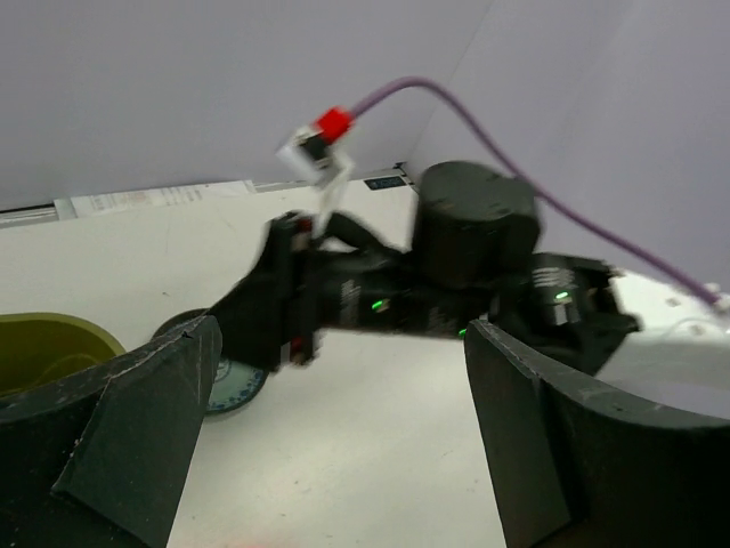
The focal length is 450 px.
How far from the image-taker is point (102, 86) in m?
0.576

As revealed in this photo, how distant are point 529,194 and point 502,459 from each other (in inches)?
7.01

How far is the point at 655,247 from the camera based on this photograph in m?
0.716

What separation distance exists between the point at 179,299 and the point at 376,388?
304 mm

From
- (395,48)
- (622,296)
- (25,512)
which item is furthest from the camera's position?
(395,48)

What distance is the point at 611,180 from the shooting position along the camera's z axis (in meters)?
0.743

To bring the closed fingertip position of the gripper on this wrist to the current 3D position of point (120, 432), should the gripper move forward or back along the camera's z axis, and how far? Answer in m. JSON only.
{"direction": "back", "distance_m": 0.061}

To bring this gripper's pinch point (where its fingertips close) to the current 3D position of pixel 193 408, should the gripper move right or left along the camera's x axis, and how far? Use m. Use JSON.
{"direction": "left", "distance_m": 0.041}

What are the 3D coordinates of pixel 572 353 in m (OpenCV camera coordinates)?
(0.131, 0.046, 0.271)

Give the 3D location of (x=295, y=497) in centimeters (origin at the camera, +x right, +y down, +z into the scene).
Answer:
(-6.9, 25.0, 50.9)

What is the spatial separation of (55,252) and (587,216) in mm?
842

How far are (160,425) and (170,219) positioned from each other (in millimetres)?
663

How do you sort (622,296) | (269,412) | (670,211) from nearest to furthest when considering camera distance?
(622,296)
(269,412)
(670,211)

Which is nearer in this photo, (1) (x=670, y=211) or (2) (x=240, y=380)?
(2) (x=240, y=380)

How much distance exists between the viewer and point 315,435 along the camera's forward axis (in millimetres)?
565

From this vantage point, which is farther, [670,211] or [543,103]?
[543,103]

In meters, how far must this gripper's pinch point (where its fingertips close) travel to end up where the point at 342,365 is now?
0.508

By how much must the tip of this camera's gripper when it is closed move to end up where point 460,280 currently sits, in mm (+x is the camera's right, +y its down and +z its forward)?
(67, -16, 115)

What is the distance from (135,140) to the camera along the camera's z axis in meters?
0.664

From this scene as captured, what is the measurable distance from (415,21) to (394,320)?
0.672 m

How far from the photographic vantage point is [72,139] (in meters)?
0.612

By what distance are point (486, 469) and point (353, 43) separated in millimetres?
690

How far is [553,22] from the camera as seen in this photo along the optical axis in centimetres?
75.3

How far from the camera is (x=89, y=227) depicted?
64.4cm

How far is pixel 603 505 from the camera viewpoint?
0.067m

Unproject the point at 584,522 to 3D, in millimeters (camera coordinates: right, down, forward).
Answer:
(38, 40, 73)

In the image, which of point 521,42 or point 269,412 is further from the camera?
point 521,42
